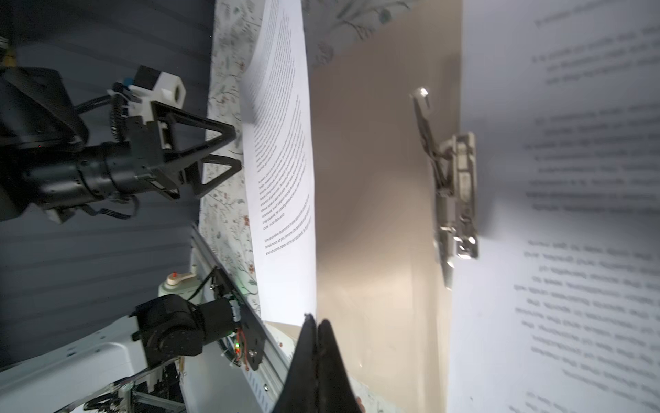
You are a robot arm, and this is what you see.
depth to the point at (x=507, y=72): 14.0 centimeters
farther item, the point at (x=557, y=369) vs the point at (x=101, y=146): The point at (x=101, y=146)
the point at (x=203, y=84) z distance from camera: 55.2 centimeters
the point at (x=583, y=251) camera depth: 12.0 centimeters
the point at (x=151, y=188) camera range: 24.9 centimeters
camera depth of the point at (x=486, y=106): 14.8 centimeters
